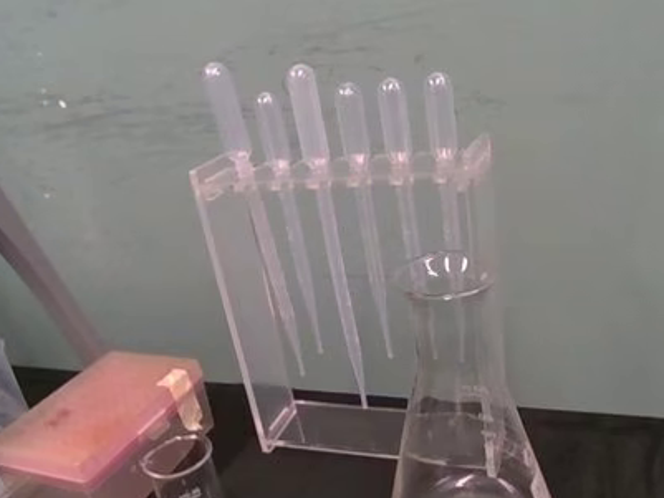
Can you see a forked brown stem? no
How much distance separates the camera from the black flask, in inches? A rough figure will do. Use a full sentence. The camera can't see the black flask from here.
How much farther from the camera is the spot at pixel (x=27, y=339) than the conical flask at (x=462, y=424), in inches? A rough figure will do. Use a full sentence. The depth of the spot at pixel (x=27, y=339) minus the depth of the conical flask at (x=462, y=424) comes out to 30 inches.
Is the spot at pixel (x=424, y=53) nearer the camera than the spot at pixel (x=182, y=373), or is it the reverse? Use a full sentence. Of the two, the spot at pixel (x=424, y=53) and the spot at pixel (x=182, y=373), the one nearest the camera is the spot at pixel (x=182, y=373).
